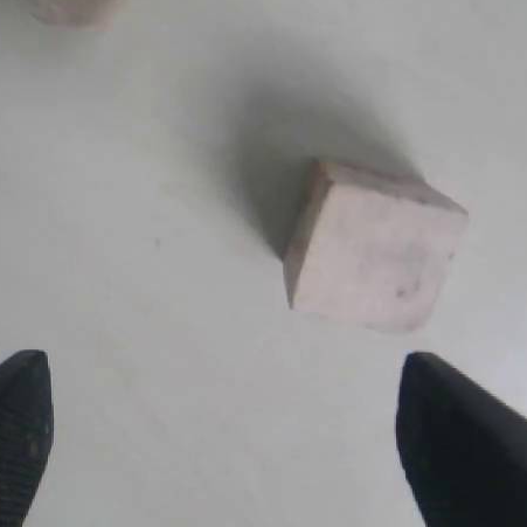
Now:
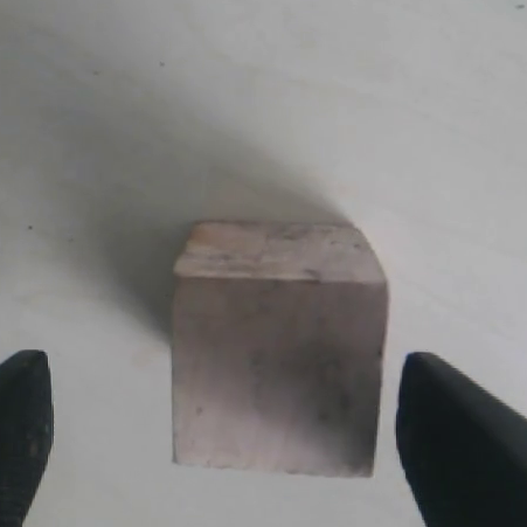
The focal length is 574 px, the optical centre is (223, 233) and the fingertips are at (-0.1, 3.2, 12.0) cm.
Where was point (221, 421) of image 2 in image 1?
[333, 284]
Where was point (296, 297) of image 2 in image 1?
[408, 211]
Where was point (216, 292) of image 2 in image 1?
[357, 198]
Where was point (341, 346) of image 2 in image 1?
[429, 249]
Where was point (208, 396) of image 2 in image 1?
[329, 266]
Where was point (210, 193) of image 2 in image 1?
[333, 139]
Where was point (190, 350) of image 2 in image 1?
[326, 233]
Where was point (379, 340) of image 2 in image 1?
[453, 248]
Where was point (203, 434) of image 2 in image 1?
[318, 290]
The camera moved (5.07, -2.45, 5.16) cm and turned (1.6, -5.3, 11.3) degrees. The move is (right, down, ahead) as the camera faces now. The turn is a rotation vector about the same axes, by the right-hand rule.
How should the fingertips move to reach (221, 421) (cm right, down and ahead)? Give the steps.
In image 1: (333, 284)
Lens distortion: small
With the camera's turn undone = (333, 284) rotated by (-1.6, 5.3, -11.3) degrees = (399, 273)
Shift in x = 399 - 221 = 178 px
Pixels from centre = 399 - 223 = 176 px
Depth = (focal length * move right - pixels from centre * move ahead) / shift = (574 * 5.07 - 176 * 5.16) / 178 = (2910.18 - 908.16) / 178 = 2002.02 / 178 = 11.2 cm
Right of the camera = (x - centre x) * depth / focal length = (221 - 223) * 11.2 / 574 = 0.0 cm
Down from the camera = (y - centre y) * depth / focal length = (421 - 233) * 11.2 / 574 = 3.7 cm
Offset = (right, down, depth) - fingertips = (0.0, 3.7, 11.2) - (-0.1, 3.2, 12.0) = (0.1, 0.5, -0.8) cm
Between the fingers? yes
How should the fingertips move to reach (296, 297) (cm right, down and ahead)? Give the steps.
In image 1: (408, 211)
Lens distortion: small
With the camera's turn undone = (408, 211) rotated by (-1.6, 5.3, -11.3) degrees = (461, 184)
Shift in x = 461 - 296 = 165 px
Pixels from centre = 461 - 223 = 238 px
Depth = (focal length * move right - pixels from centre * move ahead) / shift = (574 * 5.07 - 238 * 5.16) / 165 = (2910.18 - 1228.08) / 165 = 1682.1 / 165 = 10.2 cm
Right of the camera = (x - centre x) * depth / focal length = (296 - 223) * 10.2 / 574 = 1.3 cm
Down from the camera = (y - centre y) * depth / focal length = (297 - 233) * 10.2 / 574 = 1.1 cm
Offset = (right, down, depth) - fingertips = (1.3, 1.1, 10.2) - (-0.1, 3.2, 12.0) = (1.4, -2.1, -1.8) cm
Between the fingers? no
